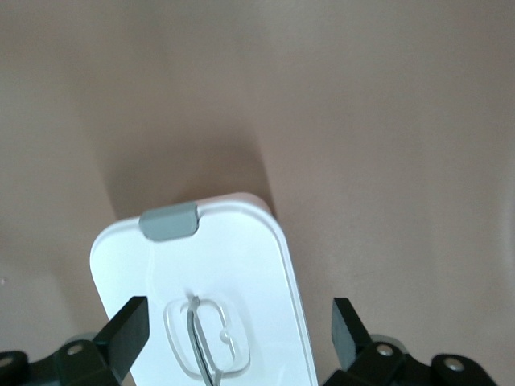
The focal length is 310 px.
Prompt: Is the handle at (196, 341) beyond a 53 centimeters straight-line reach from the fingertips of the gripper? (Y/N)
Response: N.

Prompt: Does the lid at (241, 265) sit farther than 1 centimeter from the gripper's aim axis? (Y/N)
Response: Y.

